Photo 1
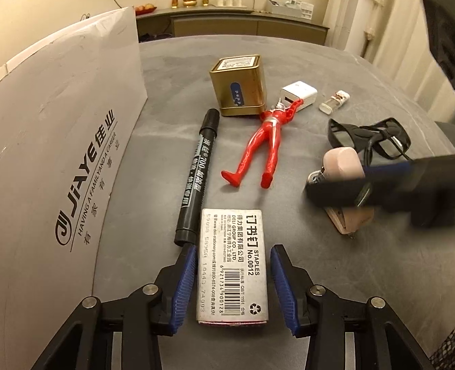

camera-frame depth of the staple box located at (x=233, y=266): 11 centimetres
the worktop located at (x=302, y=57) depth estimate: 37 centimetres
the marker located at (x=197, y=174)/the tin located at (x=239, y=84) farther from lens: The tin
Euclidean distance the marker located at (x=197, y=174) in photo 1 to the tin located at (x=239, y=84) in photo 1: 9 centimetres
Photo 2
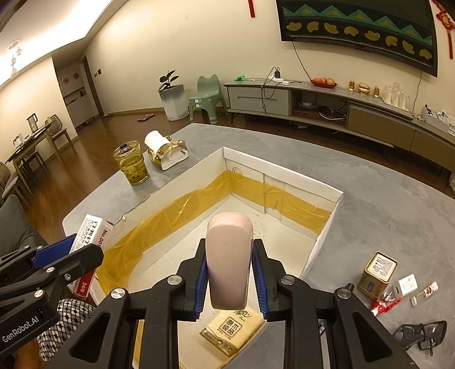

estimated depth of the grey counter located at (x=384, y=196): 34 centimetres
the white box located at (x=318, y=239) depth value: 17 centimetres
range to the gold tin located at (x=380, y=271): 18 centimetres
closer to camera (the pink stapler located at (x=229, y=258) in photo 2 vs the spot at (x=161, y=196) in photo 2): The pink stapler located at (x=229, y=258) in photo 2
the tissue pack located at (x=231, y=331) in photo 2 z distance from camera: 18 centimetres
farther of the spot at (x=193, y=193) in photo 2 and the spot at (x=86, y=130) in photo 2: The spot at (x=86, y=130) in photo 2
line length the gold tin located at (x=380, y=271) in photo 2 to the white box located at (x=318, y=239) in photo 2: 13 centimetres
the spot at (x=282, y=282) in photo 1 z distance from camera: 9 centimetres
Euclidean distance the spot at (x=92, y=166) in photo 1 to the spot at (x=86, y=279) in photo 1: 7 centimetres
